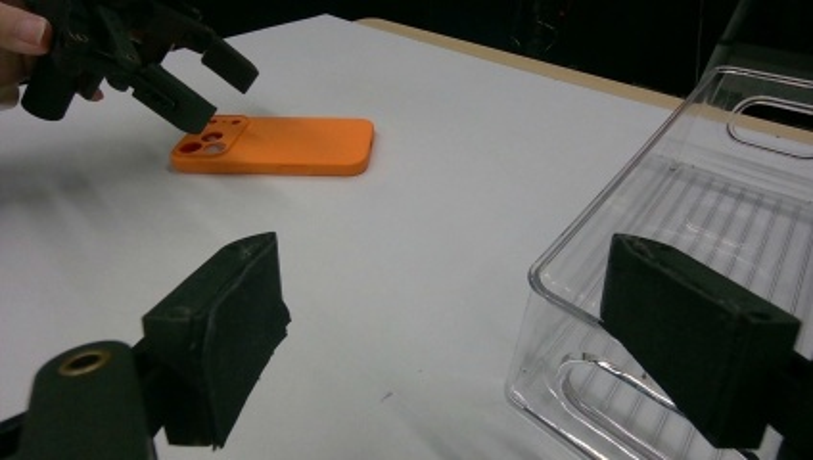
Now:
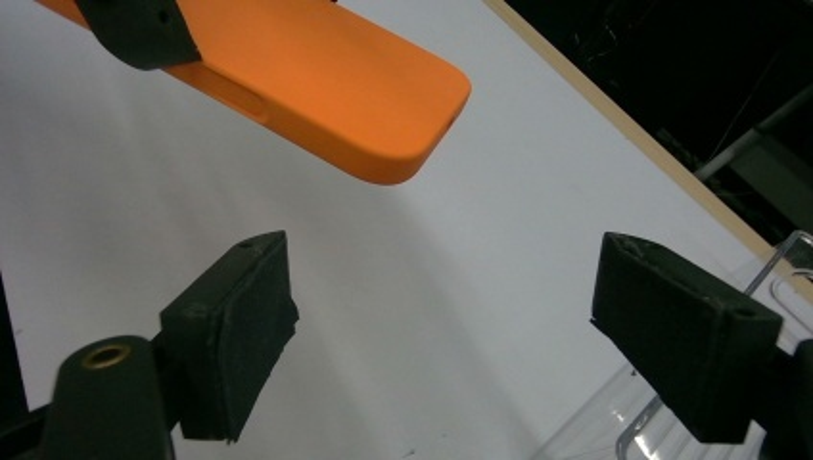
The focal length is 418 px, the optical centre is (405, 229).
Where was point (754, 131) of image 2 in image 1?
[721, 45]
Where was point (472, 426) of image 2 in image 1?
[449, 354]
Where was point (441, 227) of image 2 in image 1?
[383, 204]
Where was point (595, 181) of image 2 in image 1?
[530, 122]
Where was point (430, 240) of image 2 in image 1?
[374, 218]
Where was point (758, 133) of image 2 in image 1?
[725, 45]
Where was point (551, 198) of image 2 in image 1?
[488, 149]
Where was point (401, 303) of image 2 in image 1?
[354, 275]
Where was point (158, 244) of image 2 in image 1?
[118, 299]
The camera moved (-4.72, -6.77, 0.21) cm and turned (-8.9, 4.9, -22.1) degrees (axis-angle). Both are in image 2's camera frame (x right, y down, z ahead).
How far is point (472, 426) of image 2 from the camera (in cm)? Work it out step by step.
Same point in image 1: (449, 354)
Lens distortion: small
Corrected for the turn = (449, 354) rotated by (8.9, -4.9, 22.1) degrees = (377, 288)
Shift in y = 288 - 426 = -138 px
Pixels from centre = 288 - 229 = 59 px
Depth = (focal length · move down - pixels from centre · move ahead) / shift = (418 · (-6.77) - 59 · 0.21) / (-138) = (-2829.86 - 12.39) / (-138) = -2842.25 / (-138) = 20.6 cm
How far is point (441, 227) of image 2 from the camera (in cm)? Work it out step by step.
Same point in image 1: (383, 204)
Lens distortion: small
Corrected for the turn = (383, 204) rotated by (8.9, -4.9, 22.1) degrees = (371, 125)
Shift in y = 125 - 227 = -102 px
Pixels from centre = 125 - 229 = -104 px
Depth = (focal length · move down - pixels from centre · move ahead) / shift = (418 · (-6.77) - (-104) · 0.21) / (-102) = (-2829.86 - (-21.84)) / (-102) = -2808.02 / (-102) = 27.5 cm
